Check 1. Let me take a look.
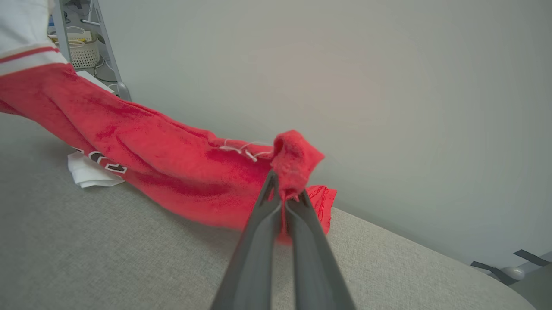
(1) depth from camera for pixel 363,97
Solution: 0.375 metres
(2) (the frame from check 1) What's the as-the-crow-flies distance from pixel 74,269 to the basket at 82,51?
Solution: 1.489 metres
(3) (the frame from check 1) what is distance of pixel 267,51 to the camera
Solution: 0.407 metres
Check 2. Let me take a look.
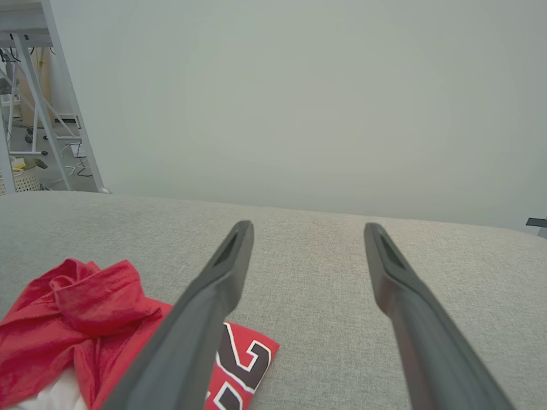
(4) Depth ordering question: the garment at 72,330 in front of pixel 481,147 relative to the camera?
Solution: Yes
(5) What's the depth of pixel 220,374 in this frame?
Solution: 0.194 metres
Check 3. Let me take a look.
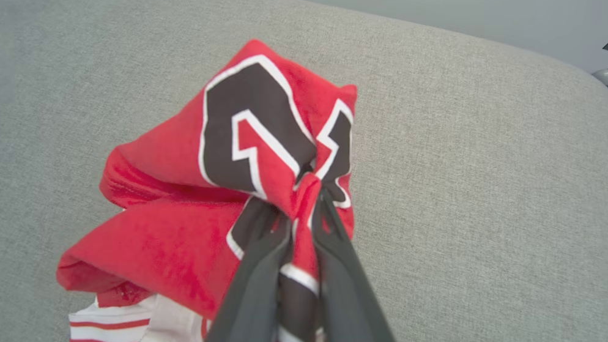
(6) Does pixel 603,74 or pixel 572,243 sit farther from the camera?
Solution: Pixel 603,74
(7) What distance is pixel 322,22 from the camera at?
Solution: 0.353 metres
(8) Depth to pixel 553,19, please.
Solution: 0.478 metres
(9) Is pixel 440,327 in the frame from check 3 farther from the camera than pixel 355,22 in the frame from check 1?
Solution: No
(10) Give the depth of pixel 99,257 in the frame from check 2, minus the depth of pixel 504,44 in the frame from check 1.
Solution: 0.110 metres
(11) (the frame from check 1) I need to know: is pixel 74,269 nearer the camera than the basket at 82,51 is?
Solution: Yes
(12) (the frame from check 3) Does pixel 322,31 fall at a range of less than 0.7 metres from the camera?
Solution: Yes
